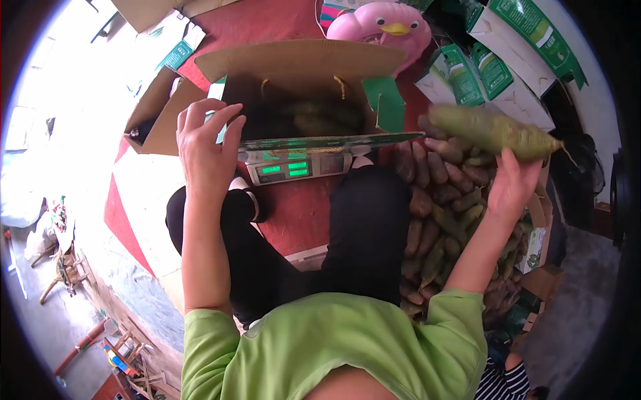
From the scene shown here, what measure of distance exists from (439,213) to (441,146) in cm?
25.2

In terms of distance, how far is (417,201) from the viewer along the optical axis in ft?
2.113

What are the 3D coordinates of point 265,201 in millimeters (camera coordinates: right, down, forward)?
(-170, 8, 701)

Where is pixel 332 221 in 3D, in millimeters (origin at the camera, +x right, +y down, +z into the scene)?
(30, 39, 350)

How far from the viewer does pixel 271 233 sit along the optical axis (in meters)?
0.720

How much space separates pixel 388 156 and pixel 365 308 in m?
0.529

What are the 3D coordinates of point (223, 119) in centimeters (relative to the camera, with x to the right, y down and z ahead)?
(-10.3, -8.9, 20.2)

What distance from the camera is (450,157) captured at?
0.644m

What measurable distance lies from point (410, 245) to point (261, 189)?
574mm

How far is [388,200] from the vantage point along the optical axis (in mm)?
306

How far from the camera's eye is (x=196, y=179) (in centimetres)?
19.5

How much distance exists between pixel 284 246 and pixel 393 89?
0.607 m

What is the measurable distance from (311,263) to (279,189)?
28.3 cm

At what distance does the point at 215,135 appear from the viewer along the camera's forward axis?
191 millimetres

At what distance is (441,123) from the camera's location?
23.5 centimetres

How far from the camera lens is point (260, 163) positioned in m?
0.609

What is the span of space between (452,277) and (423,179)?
43.5 cm

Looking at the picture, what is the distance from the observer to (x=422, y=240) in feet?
2.234
